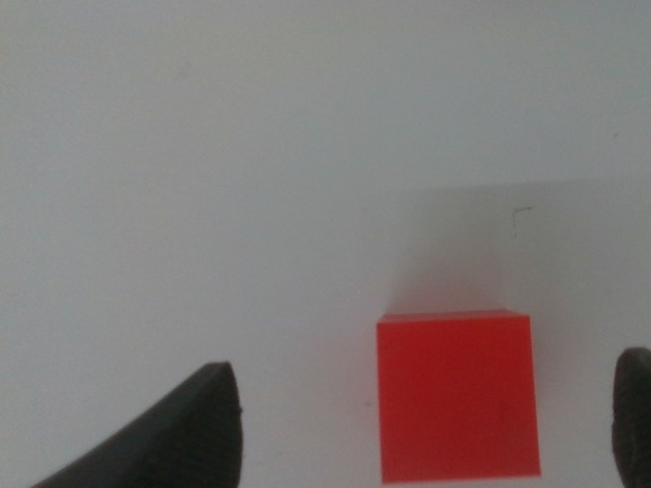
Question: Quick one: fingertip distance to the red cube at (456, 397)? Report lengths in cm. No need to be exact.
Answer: 7 cm.

